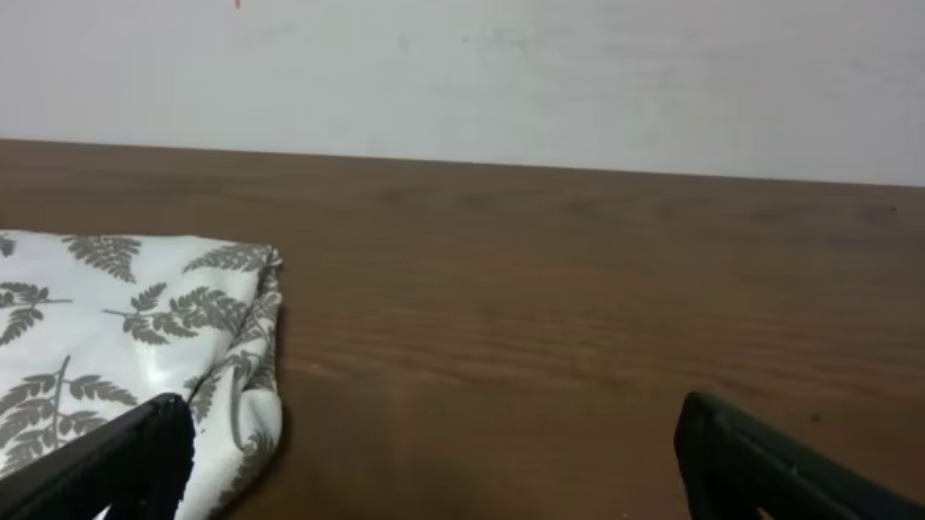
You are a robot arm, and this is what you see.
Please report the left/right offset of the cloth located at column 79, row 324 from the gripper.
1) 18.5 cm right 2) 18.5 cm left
2) 18.5 cm left
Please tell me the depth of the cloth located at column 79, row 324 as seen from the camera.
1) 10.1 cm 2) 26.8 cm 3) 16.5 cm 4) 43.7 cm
2) 26.8 cm
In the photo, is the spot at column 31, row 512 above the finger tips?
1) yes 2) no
2) no
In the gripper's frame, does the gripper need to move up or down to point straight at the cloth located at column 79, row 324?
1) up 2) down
2) down
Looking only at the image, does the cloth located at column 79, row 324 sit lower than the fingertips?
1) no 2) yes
1) no
